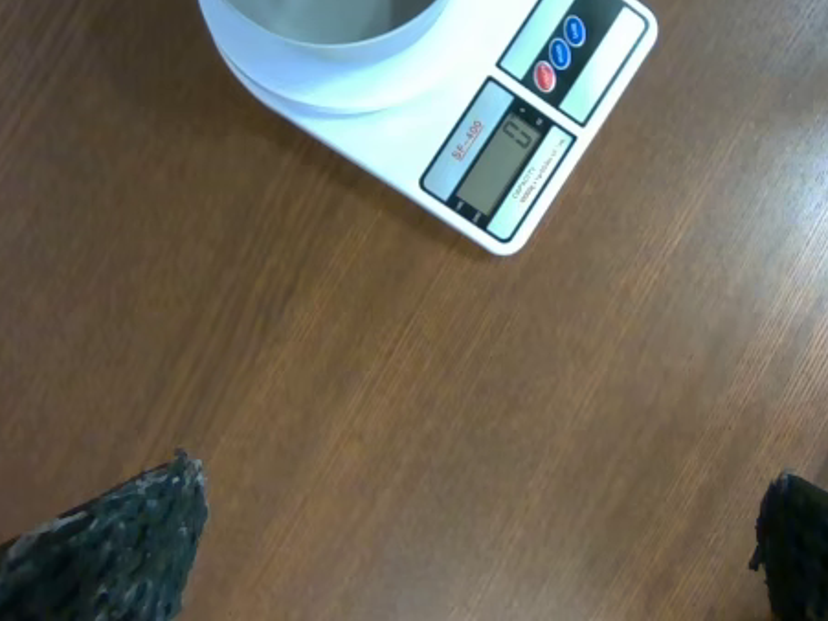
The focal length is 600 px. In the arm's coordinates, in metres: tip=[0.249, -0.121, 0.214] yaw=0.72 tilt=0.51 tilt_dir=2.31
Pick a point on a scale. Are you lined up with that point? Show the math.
Scale: at (467, 116)
Spot straight below the gripper: (493, 378)
Offset right in the image ≈ -0.014 m
Offset up in the image ≈ 0.134 m
Image right, in the arm's axes = (cos(yaw), sin(yaw)) = (cos(0.72), sin(0.72)) = (0.752, 0.659)
Image up, in the arm's axes = (-sin(yaw), cos(yaw)) = (-0.659, 0.752)
Move = offset right × image right + offset up × image up = -0.014 × (0.752, 0.659) + 0.134 × (-0.659, 0.752) = (-0.099, 0.092) m
New position = tip + move = (0.249, -0.121) + (-0.099, 0.092) = (0.150, -0.029) m
Distance to move = √((-0.099)² + 0.092²) = 0.135 m
Lined up (within 0.02 m)? 0.135 ≥ 0.02, so no
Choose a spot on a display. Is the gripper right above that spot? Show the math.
Display: at (516, 136)
Spot straight below the gripper: (493, 378)
Offset right in the image ≈ 0.012 m
Offset up in the image ≈ 0.125 m
Image right, in the arm's axes = (cos(yaw), sin(yaw)) = (cos(0.72), sin(0.72)) = (0.752, 0.659)
Image up, in the arm's axes = (-sin(yaw), cos(yaw)) = (-0.659, 0.752)
Move = offset right × image right + offset up × image up = 0.012 × (0.752, 0.659) + 0.125 × (-0.659, 0.752) = (-0.073, 0.102) m
New position = tip + move = (0.249, -0.121) + (-0.073, 0.102) = (0.176, -0.019) m
Distance to move = √((-0.073)² + 0.102²) = 0.125 m
Lined up (within 0.02 m)? 0.125 ≥ 0.02, so no
